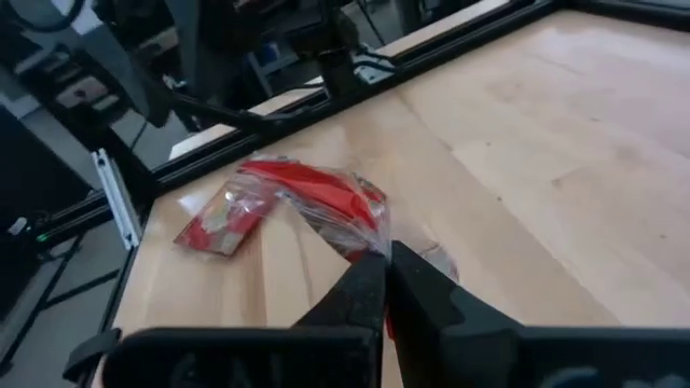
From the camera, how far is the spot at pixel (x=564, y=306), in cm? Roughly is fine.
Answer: Around 23 cm.
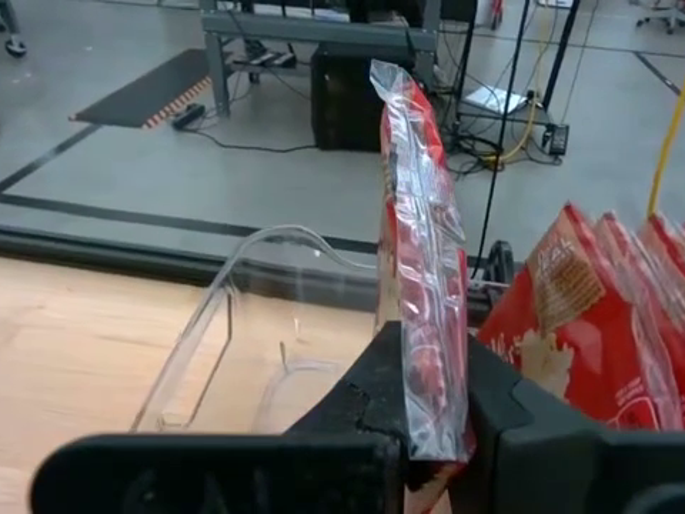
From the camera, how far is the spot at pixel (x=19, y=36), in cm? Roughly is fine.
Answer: Around 325 cm.
